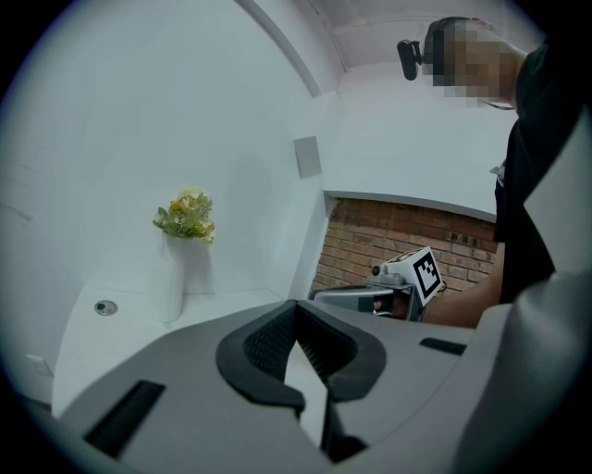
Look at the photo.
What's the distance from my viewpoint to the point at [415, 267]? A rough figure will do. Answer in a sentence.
I'd say 15 cm.
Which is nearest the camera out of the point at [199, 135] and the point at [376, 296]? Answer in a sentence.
That's the point at [376, 296].
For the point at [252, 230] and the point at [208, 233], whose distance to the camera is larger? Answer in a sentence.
That's the point at [252, 230].
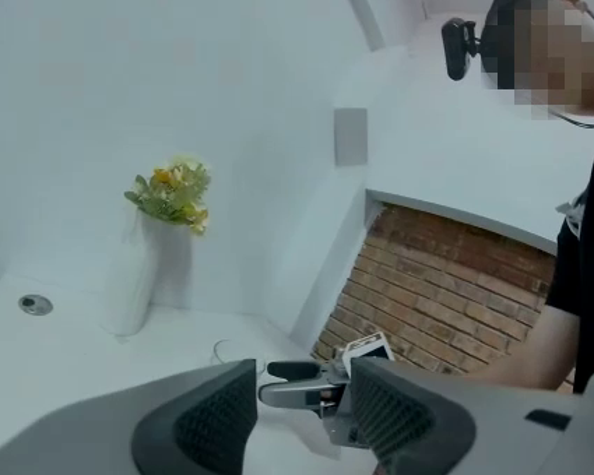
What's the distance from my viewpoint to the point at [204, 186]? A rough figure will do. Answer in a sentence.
I'd say 40 cm.
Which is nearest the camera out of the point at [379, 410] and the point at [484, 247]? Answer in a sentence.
That's the point at [379, 410].
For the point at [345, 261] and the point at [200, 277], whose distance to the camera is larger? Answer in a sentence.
That's the point at [345, 261].
